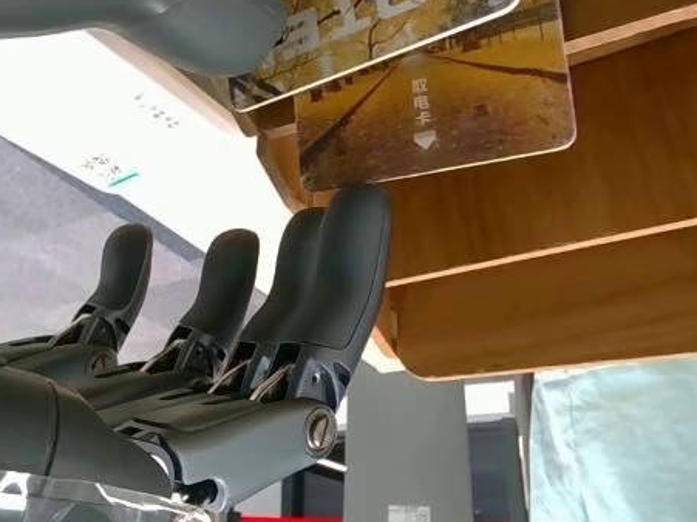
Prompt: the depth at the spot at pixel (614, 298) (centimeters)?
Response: About 18.3 centimeters.

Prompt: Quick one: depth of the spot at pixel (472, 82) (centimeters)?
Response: About 13.5 centimeters.

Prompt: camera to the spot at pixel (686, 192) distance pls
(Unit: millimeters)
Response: About 159 millimeters.

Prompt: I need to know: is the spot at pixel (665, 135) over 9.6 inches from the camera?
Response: No.

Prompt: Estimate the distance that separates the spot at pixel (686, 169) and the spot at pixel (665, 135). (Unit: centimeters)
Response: About 1.0 centimeters.

